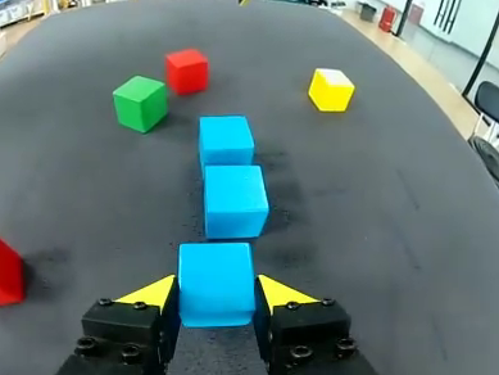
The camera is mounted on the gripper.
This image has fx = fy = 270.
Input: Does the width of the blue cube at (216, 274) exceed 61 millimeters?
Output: No
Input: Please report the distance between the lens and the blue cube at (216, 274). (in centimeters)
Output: 9.7 centimeters
